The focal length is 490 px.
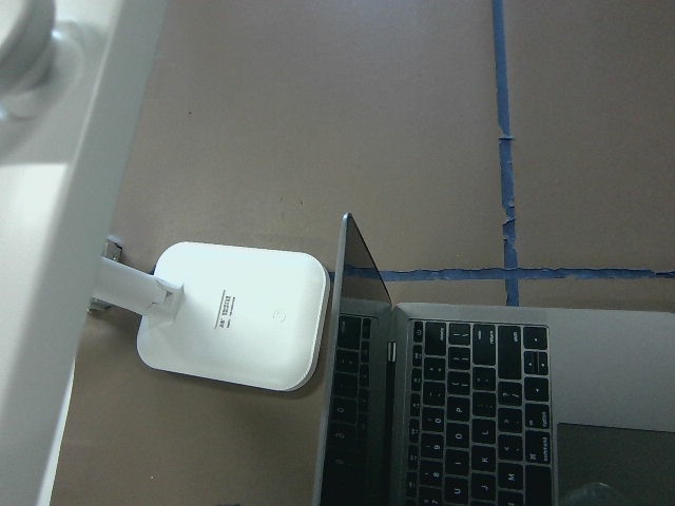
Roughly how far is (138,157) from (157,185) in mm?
47

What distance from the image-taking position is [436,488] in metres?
0.358

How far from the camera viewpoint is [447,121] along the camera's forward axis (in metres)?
0.456

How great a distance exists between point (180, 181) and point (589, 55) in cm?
41.0

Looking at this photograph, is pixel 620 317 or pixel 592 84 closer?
pixel 620 317

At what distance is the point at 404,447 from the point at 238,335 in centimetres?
16.5

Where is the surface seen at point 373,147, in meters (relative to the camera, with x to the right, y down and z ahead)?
(0.034, -0.104, 0.468)

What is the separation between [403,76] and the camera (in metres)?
0.483

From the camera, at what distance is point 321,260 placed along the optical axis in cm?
44.6

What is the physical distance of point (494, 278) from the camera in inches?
15.88

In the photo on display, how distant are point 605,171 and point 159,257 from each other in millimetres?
416

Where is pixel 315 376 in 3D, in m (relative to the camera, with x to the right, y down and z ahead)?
(-0.019, 0.102, 0.415)

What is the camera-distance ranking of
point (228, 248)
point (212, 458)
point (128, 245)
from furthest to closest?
point (128, 245) → point (228, 248) → point (212, 458)

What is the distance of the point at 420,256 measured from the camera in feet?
1.392

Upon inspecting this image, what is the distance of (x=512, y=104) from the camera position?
1.458ft

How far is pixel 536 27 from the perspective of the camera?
0.462m

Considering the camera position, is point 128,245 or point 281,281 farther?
point 128,245

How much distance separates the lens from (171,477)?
1.381 ft

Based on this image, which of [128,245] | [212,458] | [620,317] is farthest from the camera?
[128,245]

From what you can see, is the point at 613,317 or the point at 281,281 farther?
the point at 281,281

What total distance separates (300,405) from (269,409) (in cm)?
2.7

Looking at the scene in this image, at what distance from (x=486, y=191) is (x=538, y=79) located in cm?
11.8

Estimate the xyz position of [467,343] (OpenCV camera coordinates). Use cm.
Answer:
(10.1, 6.8, 38.3)
